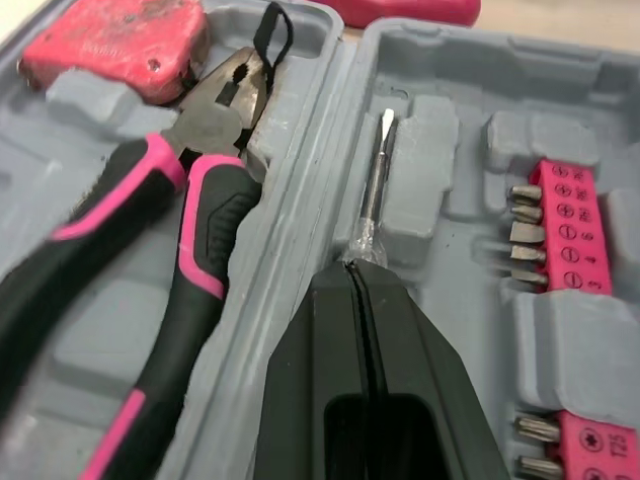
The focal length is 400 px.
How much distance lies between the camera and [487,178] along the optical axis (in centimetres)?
12.6

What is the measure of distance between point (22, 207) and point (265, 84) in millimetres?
85

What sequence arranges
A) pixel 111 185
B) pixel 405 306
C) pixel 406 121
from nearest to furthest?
pixel 405 306 < pixel 111 185 < pixel 406 121

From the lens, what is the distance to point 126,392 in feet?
0.302

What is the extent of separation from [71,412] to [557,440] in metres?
0.109

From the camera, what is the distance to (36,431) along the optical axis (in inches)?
3.49

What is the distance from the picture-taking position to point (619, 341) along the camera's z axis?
9.3 centimetres

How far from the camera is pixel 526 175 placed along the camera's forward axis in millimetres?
129

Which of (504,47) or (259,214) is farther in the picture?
(504,47)

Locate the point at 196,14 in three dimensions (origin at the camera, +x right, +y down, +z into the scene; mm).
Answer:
(-48, -88, 154)

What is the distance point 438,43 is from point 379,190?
0.253ft

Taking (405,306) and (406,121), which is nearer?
(405,306)

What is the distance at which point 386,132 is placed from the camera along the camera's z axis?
133 millimetres

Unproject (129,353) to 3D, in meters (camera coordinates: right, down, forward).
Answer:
(-0.046, 0.028, 0.096)

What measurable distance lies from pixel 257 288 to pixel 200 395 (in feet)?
0.092

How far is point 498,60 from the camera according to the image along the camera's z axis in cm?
15.3

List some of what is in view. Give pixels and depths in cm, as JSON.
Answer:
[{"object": "small screwdriver", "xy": [376, 184], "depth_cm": 12.1}]

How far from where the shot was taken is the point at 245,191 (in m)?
0.114
